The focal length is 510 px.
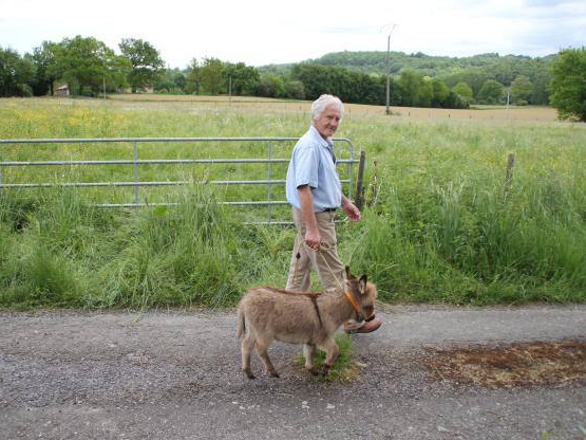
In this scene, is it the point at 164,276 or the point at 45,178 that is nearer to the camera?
the point at 164,276

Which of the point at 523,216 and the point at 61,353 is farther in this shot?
the point at 523,216

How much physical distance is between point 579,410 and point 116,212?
6229 mm

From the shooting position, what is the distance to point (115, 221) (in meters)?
7.25

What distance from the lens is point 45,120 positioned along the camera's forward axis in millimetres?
17960

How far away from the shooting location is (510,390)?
396cm

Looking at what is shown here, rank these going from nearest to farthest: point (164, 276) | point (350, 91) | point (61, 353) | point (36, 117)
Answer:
point (61, 353) → point (164, 276) → point (36, 117) → point (350, 91)

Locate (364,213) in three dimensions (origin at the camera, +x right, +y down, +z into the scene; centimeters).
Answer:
(98, -9, 701)

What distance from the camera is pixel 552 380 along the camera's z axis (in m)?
4.12

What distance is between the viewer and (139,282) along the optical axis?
224 inches

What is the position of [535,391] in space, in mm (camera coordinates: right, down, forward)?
(1862, 1316, 3949)

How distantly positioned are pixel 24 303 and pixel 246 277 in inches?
92.8

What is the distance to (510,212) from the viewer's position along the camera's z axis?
665 cm

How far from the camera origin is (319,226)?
14.7 feet

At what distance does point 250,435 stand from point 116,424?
90 cm

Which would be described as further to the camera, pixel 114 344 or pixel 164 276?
pixel 164 276

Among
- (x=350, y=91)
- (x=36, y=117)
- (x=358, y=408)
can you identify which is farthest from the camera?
(x=350, y=91)

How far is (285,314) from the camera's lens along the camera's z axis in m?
3.94

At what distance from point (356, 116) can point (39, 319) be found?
90.9 ft

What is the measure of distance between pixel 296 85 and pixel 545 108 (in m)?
39.4

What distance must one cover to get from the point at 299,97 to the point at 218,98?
455 inches

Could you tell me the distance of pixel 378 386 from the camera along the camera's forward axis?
4.01 meters

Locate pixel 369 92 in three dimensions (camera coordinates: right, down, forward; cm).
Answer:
(967, -1619, 6551)
